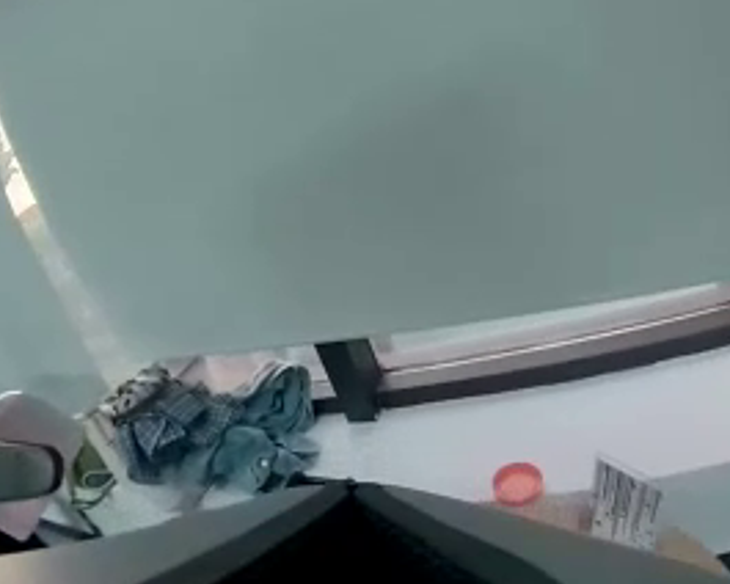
camera depth of the surface at column 420, row 348: 107.6 cm
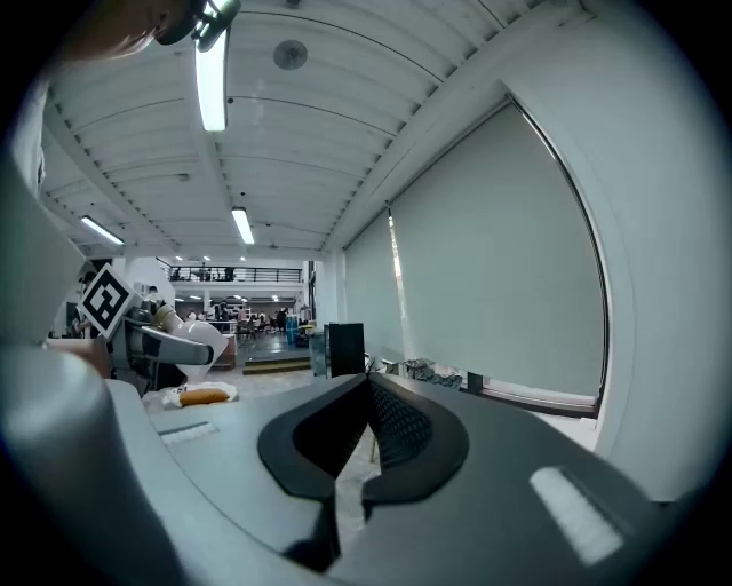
camera depth of the surface at column 516, row 389: 97.1 cm
